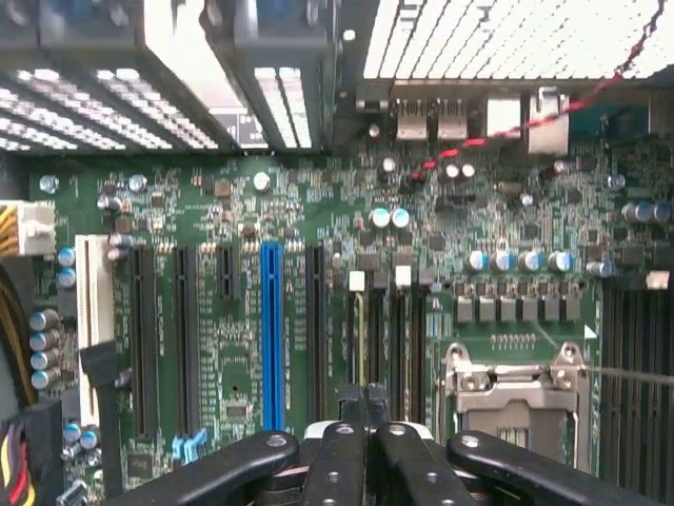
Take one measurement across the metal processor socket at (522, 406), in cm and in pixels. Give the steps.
Physical size ~ 6.9 cm
Opposite edges: (449, 406), (589, 406)
Size in pixels = 589 - 449 = 140 px
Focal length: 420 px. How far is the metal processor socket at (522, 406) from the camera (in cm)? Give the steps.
Depth = focal length * physical size / size in pixels = 420 * 6.9 / 140 = 20.7 cm
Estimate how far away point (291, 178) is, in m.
0.197
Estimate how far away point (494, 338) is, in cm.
20.1
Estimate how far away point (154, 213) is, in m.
0.197
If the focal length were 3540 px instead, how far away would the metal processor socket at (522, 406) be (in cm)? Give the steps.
Depth = focal length * physical size / size in pixels = 3540 * 6.9 / 140 = 174.5 cm
